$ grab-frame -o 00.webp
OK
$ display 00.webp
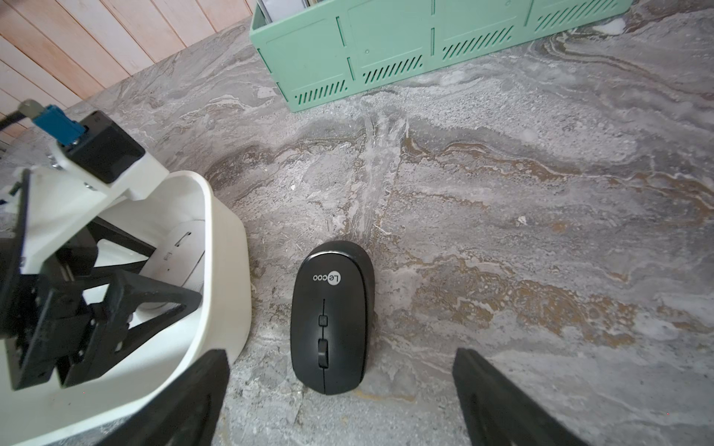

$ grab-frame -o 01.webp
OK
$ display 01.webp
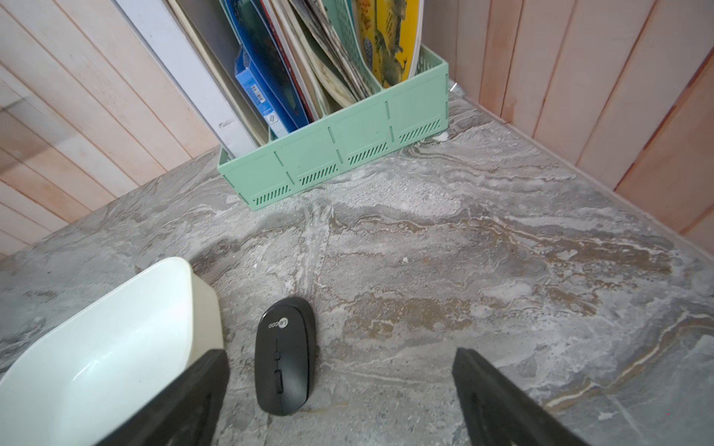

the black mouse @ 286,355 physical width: 60 mm
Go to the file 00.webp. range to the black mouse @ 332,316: 169 mm
